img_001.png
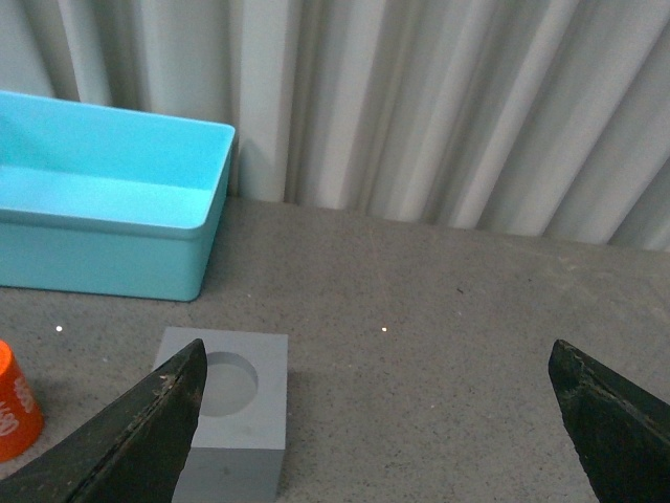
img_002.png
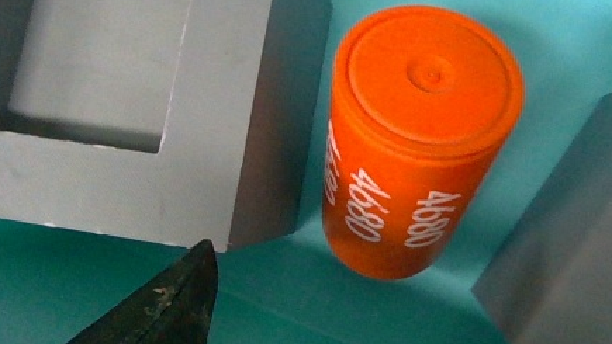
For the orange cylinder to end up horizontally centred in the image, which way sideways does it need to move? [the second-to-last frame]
right
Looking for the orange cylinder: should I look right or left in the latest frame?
right
